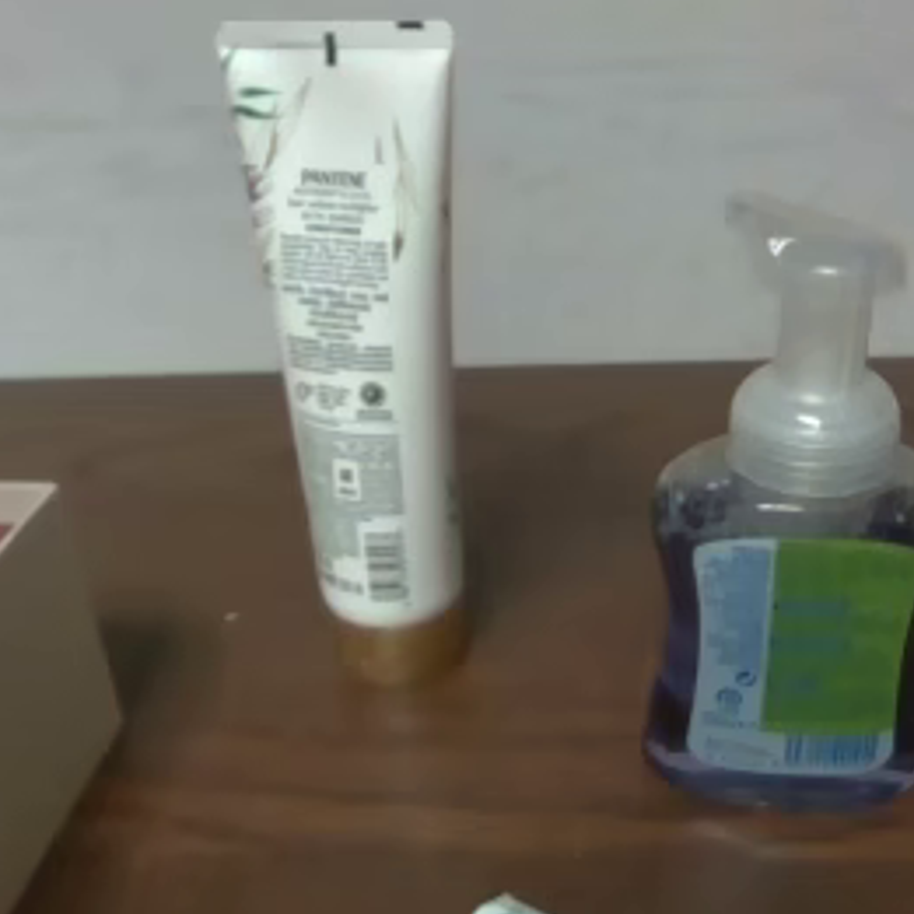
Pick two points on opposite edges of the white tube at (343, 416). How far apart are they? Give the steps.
Real span ≈ 20.2 cm
Opposite edges: (335, 24), (348, 657)
Span in the image = √((348 − 335)² + (657 − 24)²) = 633 px
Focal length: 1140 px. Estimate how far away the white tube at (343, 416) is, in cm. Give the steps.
Depth = focal length × real span ÷ span in the image = 1140 × 20.2 ÷ 633 = 36.4 cm
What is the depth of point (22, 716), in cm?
32.3
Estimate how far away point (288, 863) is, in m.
0.325
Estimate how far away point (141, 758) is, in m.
0.365
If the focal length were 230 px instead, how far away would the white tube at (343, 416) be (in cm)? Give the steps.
Depth = focal length × real span ÷ span in the image = 230 × 20.2 ÷ 633 = 7.3 cm
